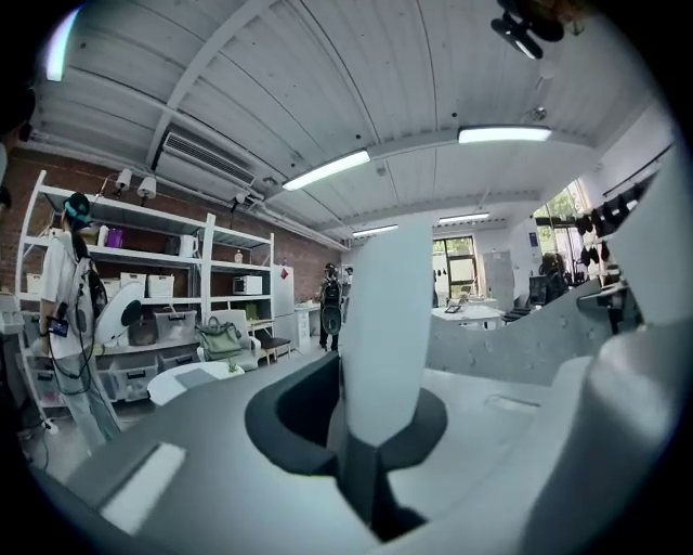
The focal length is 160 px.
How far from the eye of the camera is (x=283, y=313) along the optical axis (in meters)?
2.73

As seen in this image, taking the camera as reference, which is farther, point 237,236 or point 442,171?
point 442,171

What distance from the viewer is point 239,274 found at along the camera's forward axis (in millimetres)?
2579

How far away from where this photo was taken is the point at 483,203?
2848mm

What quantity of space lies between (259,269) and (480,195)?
15.589 feet

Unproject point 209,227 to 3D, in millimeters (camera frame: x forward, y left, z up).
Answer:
(1602, 1608, 579)

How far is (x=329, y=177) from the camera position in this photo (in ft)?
8.37

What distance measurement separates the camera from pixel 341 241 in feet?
19.30

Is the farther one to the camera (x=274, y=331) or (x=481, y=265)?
(x=481, y=265)

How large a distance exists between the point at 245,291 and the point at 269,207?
2.13m

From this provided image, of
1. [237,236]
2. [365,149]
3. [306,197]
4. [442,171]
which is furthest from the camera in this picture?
[306,197]

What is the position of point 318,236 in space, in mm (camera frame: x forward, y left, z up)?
(4572, 703, 1097)

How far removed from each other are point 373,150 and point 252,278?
96.30 inches

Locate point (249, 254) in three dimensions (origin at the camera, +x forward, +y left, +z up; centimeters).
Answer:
(283.7, 177.4, 39.8)

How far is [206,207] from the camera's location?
81.74 inches

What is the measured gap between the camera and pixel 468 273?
482.8 cm

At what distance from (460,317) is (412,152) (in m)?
2.27

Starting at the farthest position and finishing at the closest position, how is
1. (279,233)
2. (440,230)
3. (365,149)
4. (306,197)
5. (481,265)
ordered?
1. (440,230)
2. (481,265)
3. (279,233)
4. (306,197)
5. (365,149)

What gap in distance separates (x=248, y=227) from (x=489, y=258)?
20.992 feet

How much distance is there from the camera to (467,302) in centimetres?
157.6

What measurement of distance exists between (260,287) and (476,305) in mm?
3497

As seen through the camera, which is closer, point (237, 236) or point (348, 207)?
point (237, 236)

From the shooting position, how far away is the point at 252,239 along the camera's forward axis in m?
2.25
